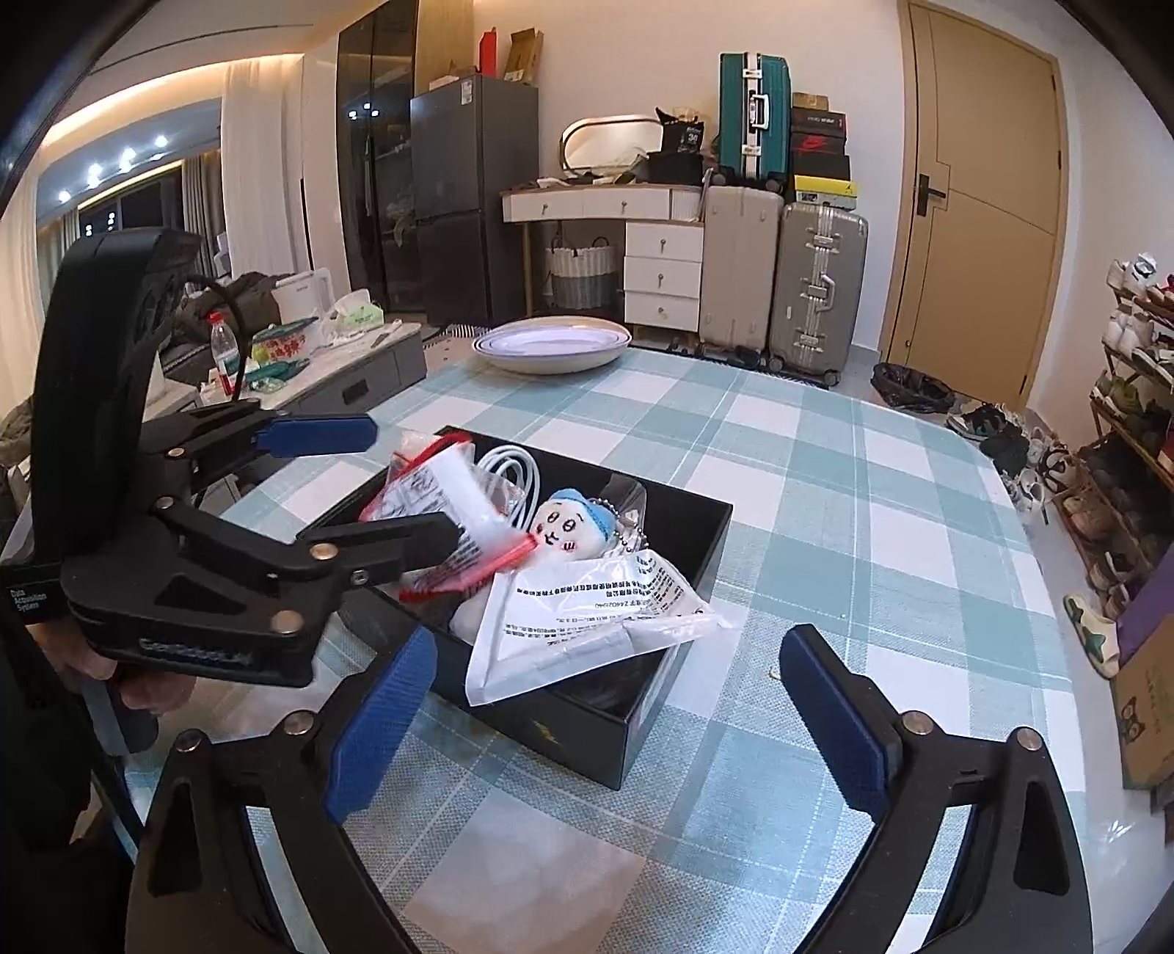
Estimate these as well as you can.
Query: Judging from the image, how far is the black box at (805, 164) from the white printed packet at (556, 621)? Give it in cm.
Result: They're about 197.6 cm apart.
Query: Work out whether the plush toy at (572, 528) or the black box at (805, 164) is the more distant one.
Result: The more distant is the black box.
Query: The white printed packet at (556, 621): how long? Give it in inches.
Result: Approximately 2.9 in.
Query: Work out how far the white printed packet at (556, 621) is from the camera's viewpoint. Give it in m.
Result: 0.147 m, roughly.
